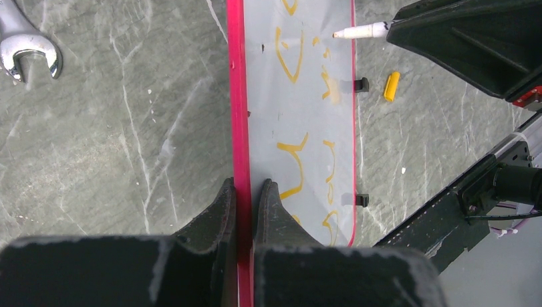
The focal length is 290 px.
The wrench @ [23, 41] lies at roughly 24.3cm from the camera.
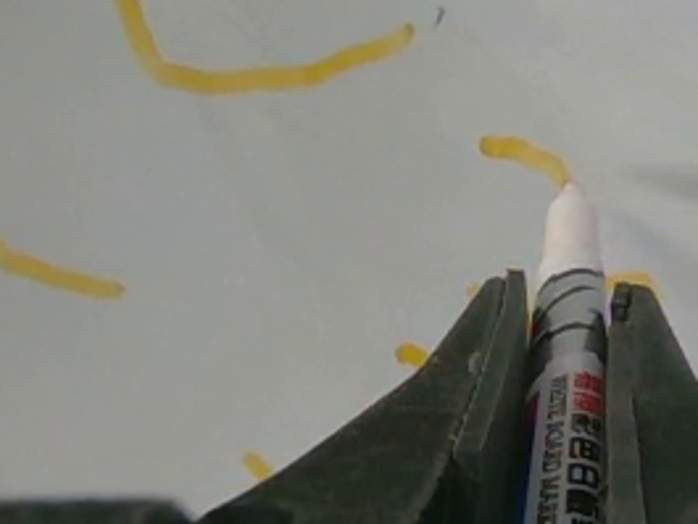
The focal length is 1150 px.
The surface at [98, 85] lies at roughly 19.5cm from the camera.
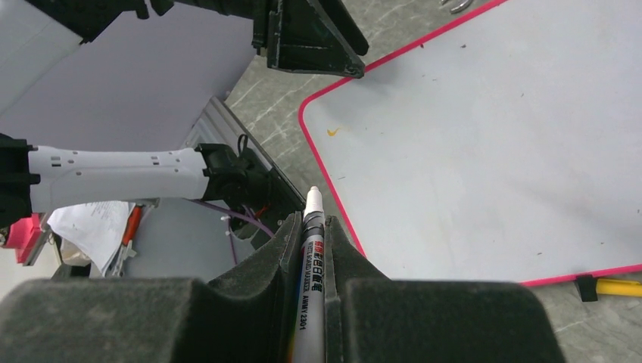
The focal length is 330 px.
The surface at [272, 194] lies at roughly 59.0cm from the camera.
